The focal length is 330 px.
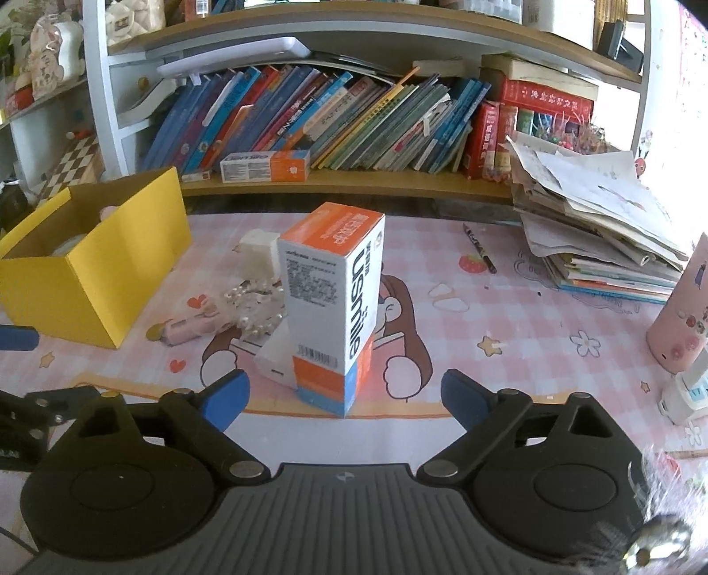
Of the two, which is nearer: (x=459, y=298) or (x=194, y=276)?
(x=459, y=298)

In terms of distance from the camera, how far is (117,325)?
0.944 ft

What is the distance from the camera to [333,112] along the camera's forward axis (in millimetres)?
492

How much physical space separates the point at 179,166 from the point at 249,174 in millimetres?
175

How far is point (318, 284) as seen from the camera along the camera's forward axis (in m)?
0.170

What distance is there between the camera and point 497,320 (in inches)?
12.81

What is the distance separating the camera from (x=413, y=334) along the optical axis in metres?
0.312

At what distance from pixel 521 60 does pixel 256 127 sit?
0.473m

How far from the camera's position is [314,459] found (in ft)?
0.711

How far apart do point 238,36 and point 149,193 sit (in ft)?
1.169

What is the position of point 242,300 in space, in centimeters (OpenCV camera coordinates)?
(-10.6, 0.6, 33.8)

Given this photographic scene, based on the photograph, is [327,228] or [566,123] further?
[566,123]

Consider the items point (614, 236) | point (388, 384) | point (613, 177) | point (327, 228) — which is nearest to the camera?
point (327, 228)

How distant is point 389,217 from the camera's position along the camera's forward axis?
1.629 ft

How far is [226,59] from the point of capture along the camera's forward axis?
0.353 meters

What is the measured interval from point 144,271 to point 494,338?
39.0cm

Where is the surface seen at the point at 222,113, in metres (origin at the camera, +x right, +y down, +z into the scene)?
(-0.210, -0.317, 0.488)

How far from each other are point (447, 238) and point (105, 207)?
20.53 inches

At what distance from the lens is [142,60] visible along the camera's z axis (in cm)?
44.2

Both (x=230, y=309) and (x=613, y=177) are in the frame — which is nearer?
(x=230, y=309)

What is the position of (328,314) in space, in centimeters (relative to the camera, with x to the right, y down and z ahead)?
(-0.8, 1.0, 18.0)

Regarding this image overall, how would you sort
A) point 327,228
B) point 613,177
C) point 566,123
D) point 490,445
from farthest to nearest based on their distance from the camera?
1. point 566,123
2. point 613,177
3. point 327,228
4. point 490,445

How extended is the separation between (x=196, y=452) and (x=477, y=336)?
29.7 centimetres
